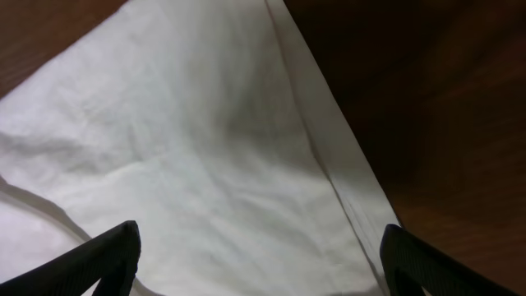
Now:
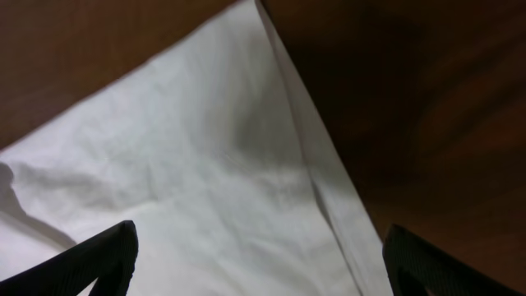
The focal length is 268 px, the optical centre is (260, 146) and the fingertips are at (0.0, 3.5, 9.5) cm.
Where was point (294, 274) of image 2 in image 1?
[290, 229]
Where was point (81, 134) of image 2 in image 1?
[56, 95]
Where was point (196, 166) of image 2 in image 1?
[182, 123]
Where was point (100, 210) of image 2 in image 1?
[83, 174]
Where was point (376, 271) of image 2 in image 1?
[377, 222]
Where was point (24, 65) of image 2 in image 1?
out of view
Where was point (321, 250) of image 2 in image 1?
[319, 203]
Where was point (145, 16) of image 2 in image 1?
out of view
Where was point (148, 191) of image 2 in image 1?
[132, 152]
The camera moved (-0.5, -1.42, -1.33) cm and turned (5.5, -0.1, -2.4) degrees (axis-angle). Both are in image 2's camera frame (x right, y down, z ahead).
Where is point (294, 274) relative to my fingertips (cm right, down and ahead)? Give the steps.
Same point in image 1: (290, 229)
Lens distortion: small
Without the rotation = (290, 229) rotated by (-5.5, 0.1, 2.4) degrees = (287, 259)
Parallax in y = 259 − 274 = -15 px
Pixels from centre = 259 − 146 = 113 px
Depth = (focal length × move down − pixels from centre × move ahead) ÷ parallax = (268 × (-1.42) − 113 × (-1.33)) ÷ (-15) = (-380.56 − (-150.29)) ÷ (-15) = -230.27 ÷ (-15) = 15.4 cm
Right of the camera = (x − centre x) × depth ÷ focal length = (294 − 260) × 15.4 ÷ 268 = 2.0 cm
Down from the camera = (y − centre y) × depth ÷ focal length = (274 − 146) × 15.4 ÷ 268 = 7.4 cm
From the fingertips = (right, down, depth) − fingertips = (2.0, 7.4, 15.4) − (0.0, 3.5, 9.5) = (2.0, 3.9, 5.9) cm
Between the fingers? no
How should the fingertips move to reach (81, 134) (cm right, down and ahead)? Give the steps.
Same point in image 1: (56, 95)
Lens distortion: small
Without the rotation = (56, 95) rotated by (-5.5, 0.1, 2.4) degrees = (62, 113)
Parallax in y = 113 − 134 = -21 px
Pixels from centre = 113 − 146 = -33 px
Depth = (focal length × move down − pixels from centre × move ahead) ÷ parallax = (268 × (-1.42) − (-33) × (-1.33)) ÷ (-21) = (-380.56 − 43.89) ÷ (-21) = -424.45 ÷ (-21) = 20.2 cm
Right of the camera ≈ -13.7 cm
Down from the camera ≈ -0.9 cm
From the fingertips = (right, down, depth) − fingertips = (-13.7, -0.9, 20.2) − (0.0, 3.5, 9.5) = (-13.7, -4.4, 10.7) cm
Between the fingers? no
